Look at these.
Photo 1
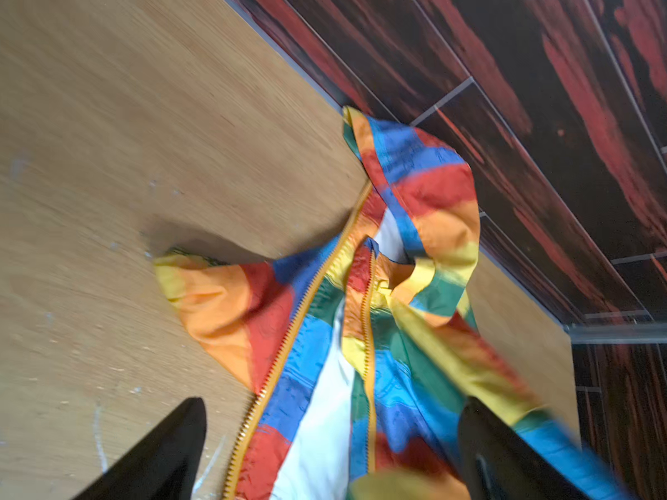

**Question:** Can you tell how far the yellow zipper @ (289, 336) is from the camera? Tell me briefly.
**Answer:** 0.273m or so.

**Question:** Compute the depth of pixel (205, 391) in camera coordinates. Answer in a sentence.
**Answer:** Its depth is about 0.239m.

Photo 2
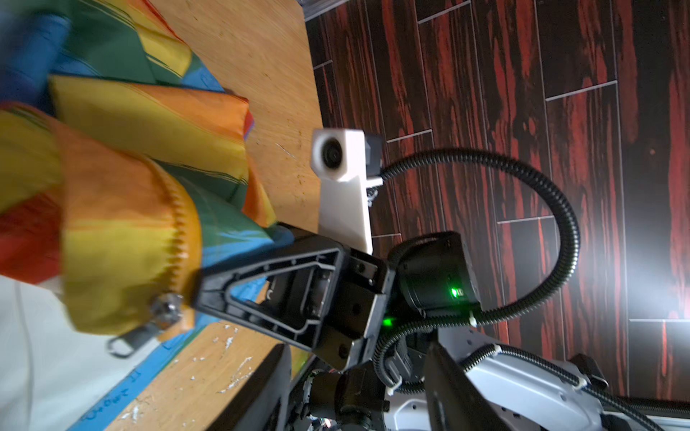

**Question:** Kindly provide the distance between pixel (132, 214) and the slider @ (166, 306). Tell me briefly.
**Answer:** Approximately 0.036m.

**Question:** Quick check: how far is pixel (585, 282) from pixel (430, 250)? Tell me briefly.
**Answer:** Straight line: 0.549m.

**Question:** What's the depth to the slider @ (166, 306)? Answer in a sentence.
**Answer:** The depth is 0.095m.

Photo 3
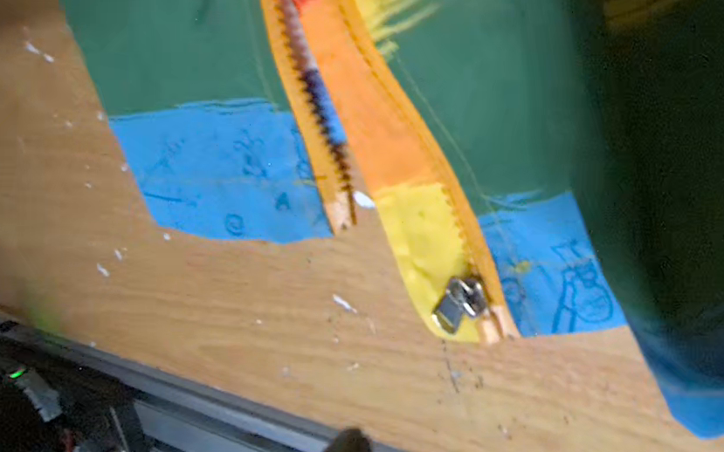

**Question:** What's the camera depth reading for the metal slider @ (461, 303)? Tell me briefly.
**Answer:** 0.182m or so.

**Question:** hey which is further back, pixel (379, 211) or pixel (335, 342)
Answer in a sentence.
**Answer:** Pixel (335, 342) is the more distant one.

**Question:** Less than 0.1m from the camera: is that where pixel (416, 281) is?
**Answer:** no

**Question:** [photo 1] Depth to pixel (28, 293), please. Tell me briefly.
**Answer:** Looks like 0.192m.

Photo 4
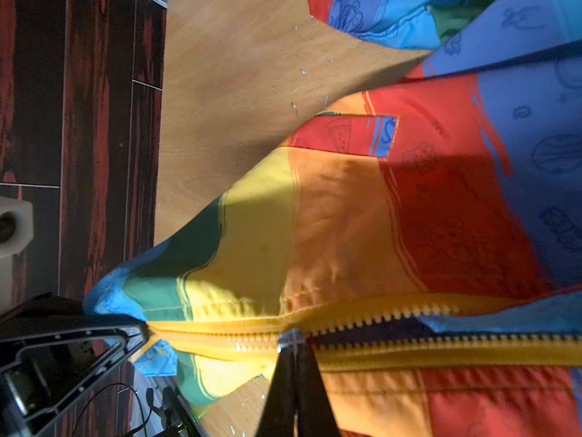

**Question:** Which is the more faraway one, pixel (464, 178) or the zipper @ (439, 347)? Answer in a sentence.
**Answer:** I think pixel (464, 178).

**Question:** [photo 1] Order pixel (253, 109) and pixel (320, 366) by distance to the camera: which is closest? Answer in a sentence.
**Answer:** That's pixel (320, 366).

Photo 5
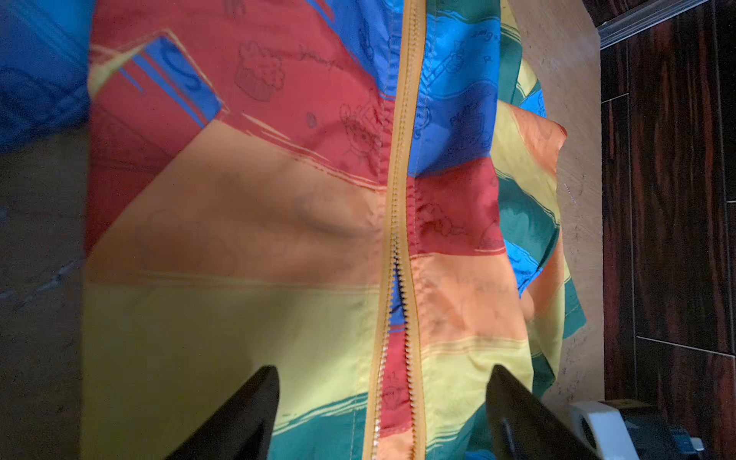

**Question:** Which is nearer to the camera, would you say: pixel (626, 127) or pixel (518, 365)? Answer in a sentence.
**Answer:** That's pixel (518, 365).

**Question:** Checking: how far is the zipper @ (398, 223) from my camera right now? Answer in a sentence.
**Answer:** Its depth is about 0.160m.

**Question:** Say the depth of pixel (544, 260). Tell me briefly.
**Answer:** About 0.235m.

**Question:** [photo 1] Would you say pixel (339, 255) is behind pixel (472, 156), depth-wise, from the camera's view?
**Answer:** no

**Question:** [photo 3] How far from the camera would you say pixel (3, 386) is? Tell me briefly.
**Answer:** Around 0.466m.

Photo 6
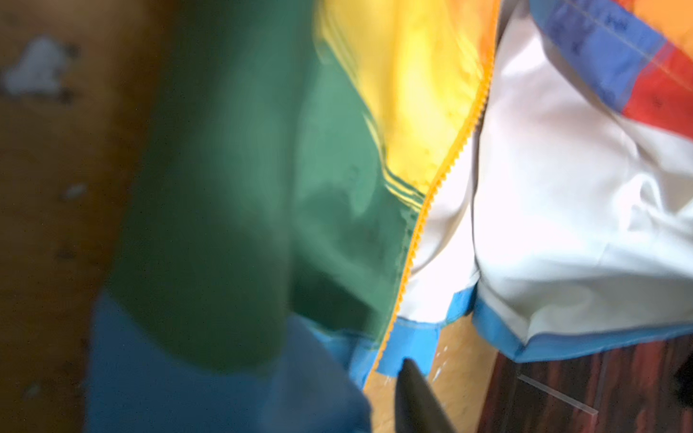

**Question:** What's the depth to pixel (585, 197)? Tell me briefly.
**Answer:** Somewhere near 0.168m.

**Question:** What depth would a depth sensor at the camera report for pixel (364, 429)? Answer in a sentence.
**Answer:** It's 0.075m away.

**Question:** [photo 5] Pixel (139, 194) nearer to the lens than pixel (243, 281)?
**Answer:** yes

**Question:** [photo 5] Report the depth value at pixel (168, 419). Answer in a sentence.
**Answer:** That's 0.086m.

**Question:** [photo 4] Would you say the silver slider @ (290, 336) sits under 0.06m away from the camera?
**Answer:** no

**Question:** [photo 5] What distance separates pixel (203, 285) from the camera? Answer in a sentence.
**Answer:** I'd estimate 0.094m.

